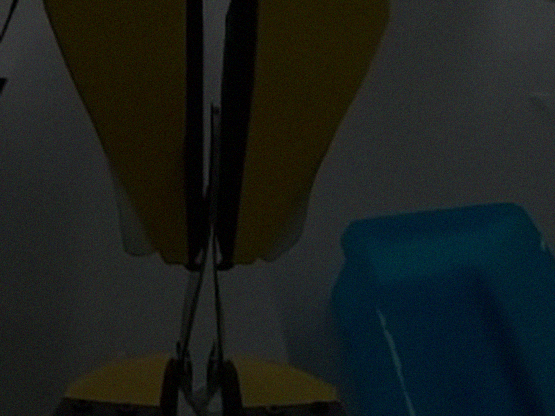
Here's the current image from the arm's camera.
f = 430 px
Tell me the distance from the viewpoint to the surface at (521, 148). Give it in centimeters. 36.8
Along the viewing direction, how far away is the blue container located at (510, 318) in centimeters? 22.7
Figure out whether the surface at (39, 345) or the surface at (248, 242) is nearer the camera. surface at (248, 242)
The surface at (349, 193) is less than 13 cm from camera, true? No
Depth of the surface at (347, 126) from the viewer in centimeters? 34.6
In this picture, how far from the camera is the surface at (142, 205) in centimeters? 6.2
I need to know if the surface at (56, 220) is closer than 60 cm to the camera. Yes
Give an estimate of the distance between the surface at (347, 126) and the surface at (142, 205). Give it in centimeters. 30.2
